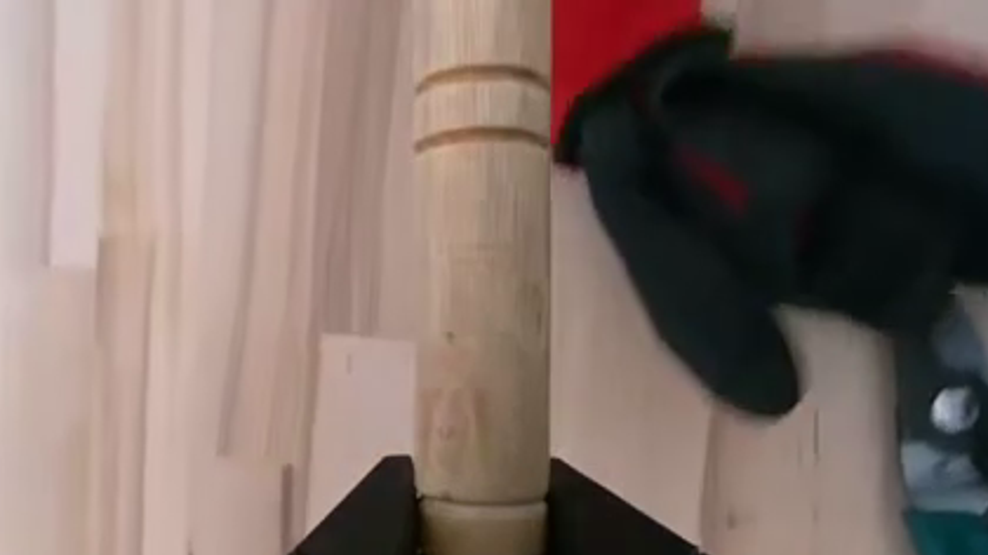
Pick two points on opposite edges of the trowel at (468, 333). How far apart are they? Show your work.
Actual span ≈ 1.6 cm
Endpoints: (419, 333), (549, 333)
Span in pixels = 549 − 419 = 130 px
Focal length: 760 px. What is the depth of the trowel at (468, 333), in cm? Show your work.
Distance = focal length × actual span / span in pixels = 760 × 1.6 / 130 = 9.4 cm
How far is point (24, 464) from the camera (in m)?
0.317
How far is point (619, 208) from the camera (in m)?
0.204
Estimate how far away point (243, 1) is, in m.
0.279
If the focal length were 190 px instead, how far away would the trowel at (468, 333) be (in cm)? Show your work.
Distance = focal length × actual span / span in pixels = 190 × 1.6 / 130 = 2.3 cm
